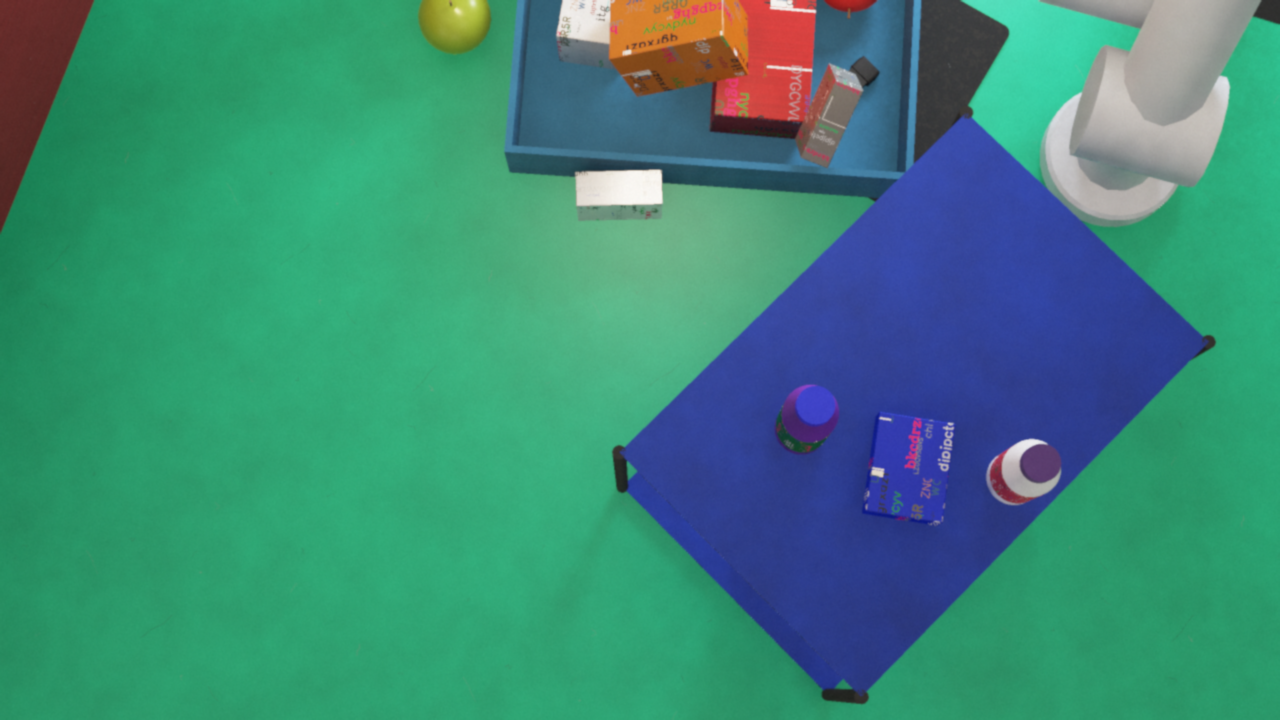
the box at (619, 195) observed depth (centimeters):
182
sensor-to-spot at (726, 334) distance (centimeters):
186
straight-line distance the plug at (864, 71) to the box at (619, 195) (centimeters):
29
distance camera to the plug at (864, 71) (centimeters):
189
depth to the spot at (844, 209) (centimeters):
188
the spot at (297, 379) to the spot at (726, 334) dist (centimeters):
43
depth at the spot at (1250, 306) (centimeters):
187
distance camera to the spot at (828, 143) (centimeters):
176
